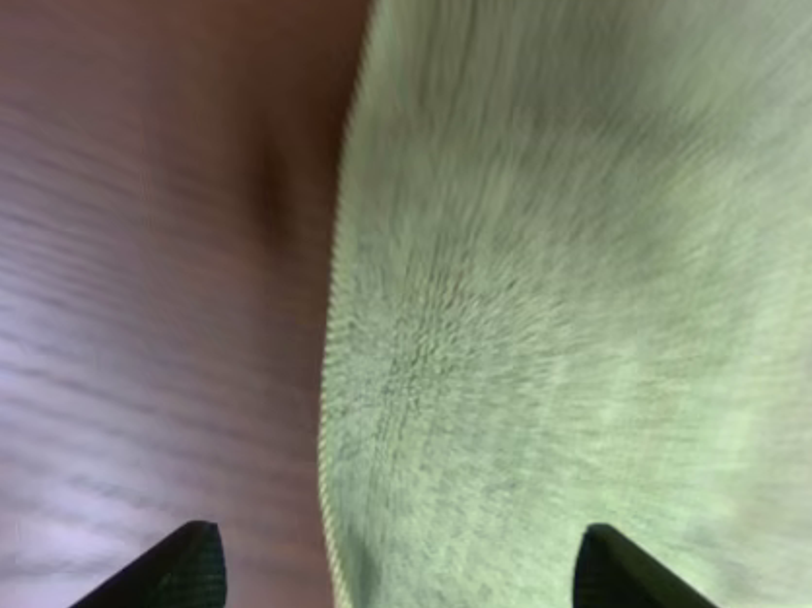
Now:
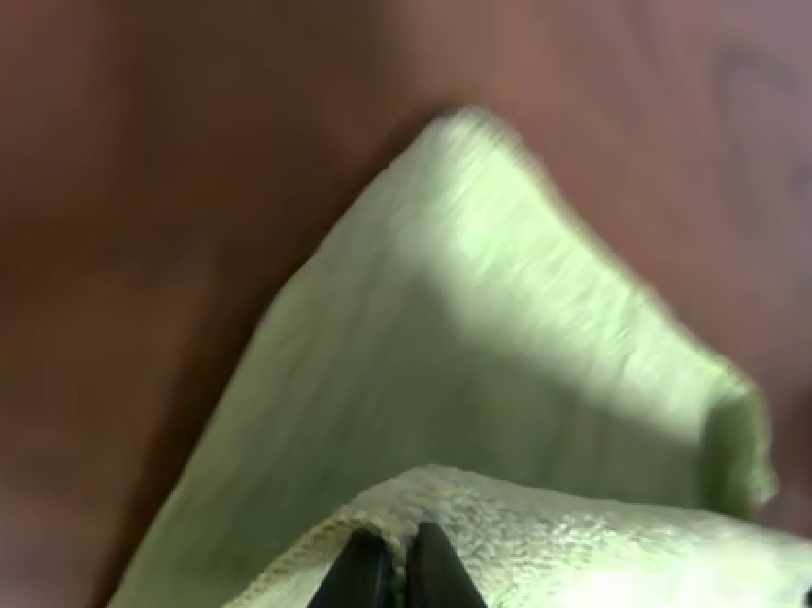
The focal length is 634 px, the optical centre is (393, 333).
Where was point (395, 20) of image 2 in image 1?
out of view
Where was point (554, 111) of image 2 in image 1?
out of view
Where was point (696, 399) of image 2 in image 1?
out of view
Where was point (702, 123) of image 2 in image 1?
out of view
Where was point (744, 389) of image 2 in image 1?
out of view
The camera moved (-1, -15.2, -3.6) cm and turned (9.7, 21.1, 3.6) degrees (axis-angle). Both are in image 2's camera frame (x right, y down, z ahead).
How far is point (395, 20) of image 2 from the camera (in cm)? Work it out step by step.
Match in image 1: out of view, so can't triangulate
Estimated depth ≈ 17.5 cm
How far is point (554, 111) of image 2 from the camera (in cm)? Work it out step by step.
Match in image 1: out of view, so can't triangulate
Estimated depth ≈ 22.1 cm
